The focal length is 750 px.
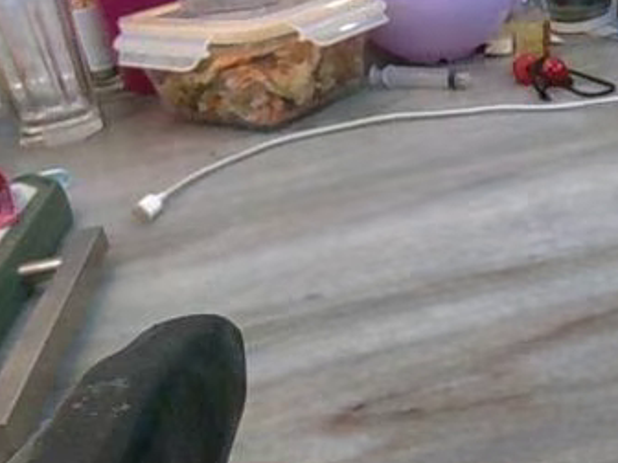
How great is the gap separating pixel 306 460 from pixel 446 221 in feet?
0.49

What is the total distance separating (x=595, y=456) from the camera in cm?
18.4

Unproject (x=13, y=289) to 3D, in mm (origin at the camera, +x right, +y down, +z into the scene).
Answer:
(-115, 24, 312)

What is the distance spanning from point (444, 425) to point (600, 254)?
0.11 metres

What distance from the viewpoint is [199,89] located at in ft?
1.59

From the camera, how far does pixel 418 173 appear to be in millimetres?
380

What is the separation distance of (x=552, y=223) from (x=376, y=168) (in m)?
0.11

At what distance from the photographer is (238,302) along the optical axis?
0.958ft

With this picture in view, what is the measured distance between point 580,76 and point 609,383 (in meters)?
0.32

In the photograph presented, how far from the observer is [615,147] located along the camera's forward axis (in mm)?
371

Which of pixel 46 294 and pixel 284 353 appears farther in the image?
pixel 46 294

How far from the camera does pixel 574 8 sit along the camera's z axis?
0.60m

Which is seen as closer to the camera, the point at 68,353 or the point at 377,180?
the point at 68,353

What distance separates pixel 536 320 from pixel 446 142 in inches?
7.30

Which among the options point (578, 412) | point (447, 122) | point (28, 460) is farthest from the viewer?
point (447, 122)

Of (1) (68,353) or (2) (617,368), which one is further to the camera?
(1) (68,353)

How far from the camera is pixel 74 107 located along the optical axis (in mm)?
531

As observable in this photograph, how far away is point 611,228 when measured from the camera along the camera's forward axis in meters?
0.29

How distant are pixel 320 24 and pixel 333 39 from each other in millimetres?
13

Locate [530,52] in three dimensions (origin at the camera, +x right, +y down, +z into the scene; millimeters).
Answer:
(148, -120, 500)

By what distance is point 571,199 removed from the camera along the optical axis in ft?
1.07

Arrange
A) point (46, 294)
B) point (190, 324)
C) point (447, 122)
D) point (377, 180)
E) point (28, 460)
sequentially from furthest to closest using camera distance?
1. point (447, 122)
2. point (377, 180)
3. point (46, 294)
4. point (190, 324)
5. point (28, 460)

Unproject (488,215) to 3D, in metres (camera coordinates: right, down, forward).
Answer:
(0.078, -0.007, 0.323)
